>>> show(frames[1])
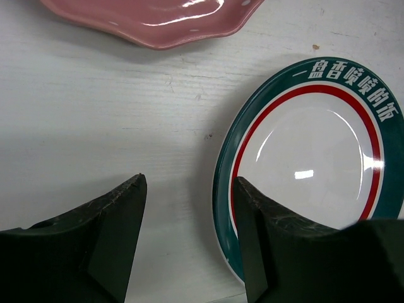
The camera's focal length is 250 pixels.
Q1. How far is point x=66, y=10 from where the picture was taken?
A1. around 12.6 centimetres

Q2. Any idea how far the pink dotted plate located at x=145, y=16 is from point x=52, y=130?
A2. around 8.8 centimetres

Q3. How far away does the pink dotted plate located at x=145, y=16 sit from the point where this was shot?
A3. around 14.8 centimetres

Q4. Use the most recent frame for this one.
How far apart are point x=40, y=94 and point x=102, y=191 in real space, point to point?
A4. around 6.8 centimetres

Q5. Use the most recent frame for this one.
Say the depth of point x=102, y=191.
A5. around 16.1 centimetres

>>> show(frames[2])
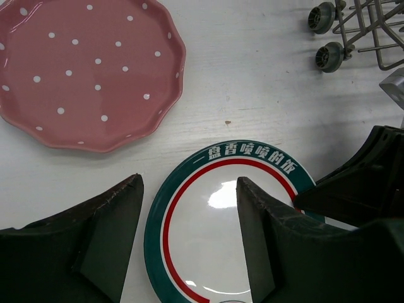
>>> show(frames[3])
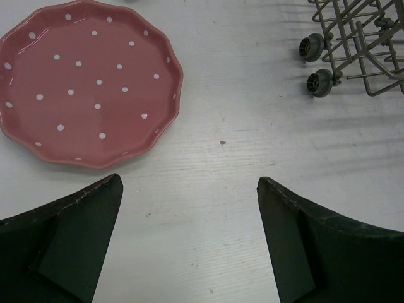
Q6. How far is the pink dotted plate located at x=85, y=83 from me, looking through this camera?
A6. around 27.4 centimetres

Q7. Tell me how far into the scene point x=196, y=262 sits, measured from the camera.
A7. around 26.5 centimetres

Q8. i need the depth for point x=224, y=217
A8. around 28.1 centimetres

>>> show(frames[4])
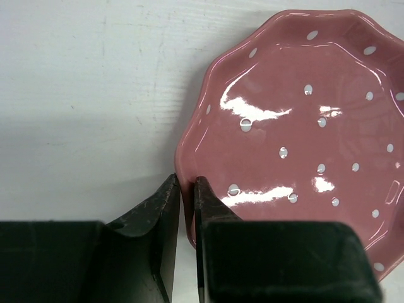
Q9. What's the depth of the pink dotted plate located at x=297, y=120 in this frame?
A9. around 16.1 centimetres

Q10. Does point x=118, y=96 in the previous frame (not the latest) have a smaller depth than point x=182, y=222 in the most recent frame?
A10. nope

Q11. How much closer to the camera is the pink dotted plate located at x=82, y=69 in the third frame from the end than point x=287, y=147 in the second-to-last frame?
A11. 5.5 centimetres

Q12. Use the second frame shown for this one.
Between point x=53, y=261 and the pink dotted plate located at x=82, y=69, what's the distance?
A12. around 24.6 centimetres

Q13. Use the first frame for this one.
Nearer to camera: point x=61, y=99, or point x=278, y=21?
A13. point x=61, y=99

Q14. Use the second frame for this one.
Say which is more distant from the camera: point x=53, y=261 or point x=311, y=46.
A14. point x=311, y=46

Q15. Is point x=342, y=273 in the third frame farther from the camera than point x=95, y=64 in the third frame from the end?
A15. nope

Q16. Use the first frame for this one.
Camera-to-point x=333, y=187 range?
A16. around 22.9 centimetres

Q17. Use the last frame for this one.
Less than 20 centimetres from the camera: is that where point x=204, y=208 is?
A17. yep

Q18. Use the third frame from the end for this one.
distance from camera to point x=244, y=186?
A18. around 12.2 centimetres

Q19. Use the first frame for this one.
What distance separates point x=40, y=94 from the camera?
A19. around 14.3 centimetres

